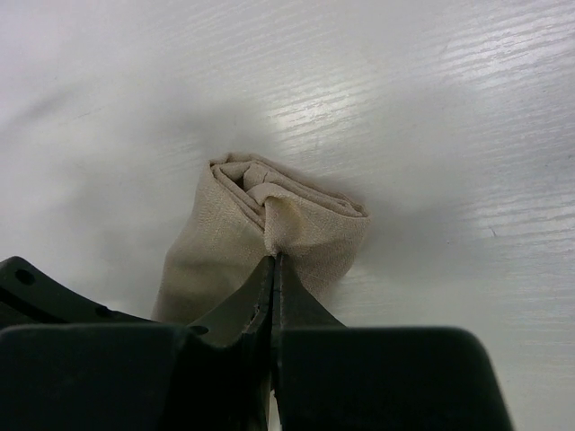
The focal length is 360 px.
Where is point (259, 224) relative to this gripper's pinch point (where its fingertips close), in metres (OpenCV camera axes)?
(-0.008, -0.016, 0.002)

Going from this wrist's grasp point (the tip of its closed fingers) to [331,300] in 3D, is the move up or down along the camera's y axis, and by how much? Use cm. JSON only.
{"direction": "down", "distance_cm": 2.3}

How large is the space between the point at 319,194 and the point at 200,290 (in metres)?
0.081

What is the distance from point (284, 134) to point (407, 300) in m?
0.098

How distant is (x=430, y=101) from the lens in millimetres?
142

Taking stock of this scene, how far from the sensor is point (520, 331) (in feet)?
0.508

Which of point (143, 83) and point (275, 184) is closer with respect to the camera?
point (275, 184)

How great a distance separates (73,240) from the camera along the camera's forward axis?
0.239 meters

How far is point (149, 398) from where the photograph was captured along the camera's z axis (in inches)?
1.18

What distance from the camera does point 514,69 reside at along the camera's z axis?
5.10 inches

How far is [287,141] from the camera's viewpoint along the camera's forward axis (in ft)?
0.549

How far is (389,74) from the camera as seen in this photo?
14.5 cm

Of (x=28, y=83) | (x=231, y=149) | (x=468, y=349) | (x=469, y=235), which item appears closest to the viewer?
(x=468, y=349)

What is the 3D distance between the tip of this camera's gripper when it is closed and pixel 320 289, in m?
0.032

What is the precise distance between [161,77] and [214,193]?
73 mm

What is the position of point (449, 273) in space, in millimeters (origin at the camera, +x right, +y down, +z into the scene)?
(72, 25, 159)

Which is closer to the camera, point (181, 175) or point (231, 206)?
point (231, 206)

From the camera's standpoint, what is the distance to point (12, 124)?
0.747ft

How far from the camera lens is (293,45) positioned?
0.154 metres

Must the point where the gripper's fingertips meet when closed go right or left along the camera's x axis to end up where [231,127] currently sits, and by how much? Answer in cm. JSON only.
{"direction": "left", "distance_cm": 2.3}

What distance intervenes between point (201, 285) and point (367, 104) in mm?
120

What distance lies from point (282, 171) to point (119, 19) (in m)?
0.115

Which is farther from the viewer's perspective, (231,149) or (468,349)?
(231,149)

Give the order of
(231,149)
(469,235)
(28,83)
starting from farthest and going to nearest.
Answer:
(28,83)
(231,149)
(469,235)

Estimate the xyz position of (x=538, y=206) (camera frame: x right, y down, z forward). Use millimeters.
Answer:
(99, -4, 139)

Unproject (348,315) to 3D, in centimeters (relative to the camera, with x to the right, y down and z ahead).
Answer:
(3.0, 5.0, 18.2)

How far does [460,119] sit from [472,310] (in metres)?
0.084
